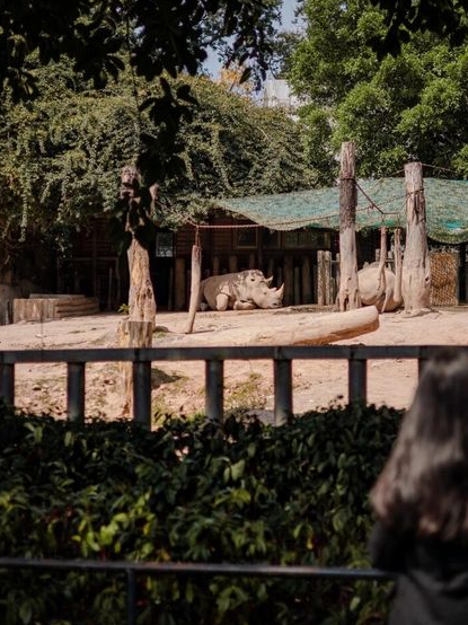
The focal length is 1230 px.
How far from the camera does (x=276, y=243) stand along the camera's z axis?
36.6 meters

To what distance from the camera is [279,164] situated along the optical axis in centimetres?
3499

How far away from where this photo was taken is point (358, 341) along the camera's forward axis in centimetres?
2095

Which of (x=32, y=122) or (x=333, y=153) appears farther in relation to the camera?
(x=333, y=153)

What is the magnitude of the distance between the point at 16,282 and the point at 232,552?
29.8m

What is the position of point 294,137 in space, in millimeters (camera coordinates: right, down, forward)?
(1797, -5175, 36197)

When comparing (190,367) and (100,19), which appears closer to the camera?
(100,19)

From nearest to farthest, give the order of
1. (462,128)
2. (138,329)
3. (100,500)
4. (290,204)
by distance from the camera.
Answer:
(100,500) < (138,329) < (290,204) < (462,128)

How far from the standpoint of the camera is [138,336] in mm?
17143

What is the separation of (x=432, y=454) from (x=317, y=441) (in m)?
4.14

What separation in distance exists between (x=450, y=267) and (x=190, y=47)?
84.6 feet

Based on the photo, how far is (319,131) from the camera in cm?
4309

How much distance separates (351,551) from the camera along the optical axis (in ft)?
18.1

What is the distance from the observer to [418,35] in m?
37.9

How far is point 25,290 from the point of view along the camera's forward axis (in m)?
34.9

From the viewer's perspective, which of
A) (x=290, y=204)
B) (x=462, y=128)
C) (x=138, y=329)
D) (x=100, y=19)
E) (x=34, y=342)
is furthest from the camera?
(x=462, y=128)

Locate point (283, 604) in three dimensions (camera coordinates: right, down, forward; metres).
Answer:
(0.22, 1.27, 5.38)

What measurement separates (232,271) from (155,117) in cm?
2766

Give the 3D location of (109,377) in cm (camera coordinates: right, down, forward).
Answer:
(-190, 99, 1884)

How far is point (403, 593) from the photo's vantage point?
3.28 meters

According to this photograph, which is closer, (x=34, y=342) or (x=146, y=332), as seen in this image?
(x=146, y=332)

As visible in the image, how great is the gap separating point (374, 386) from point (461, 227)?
51.3 ft

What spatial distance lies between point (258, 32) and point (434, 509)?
8663mm
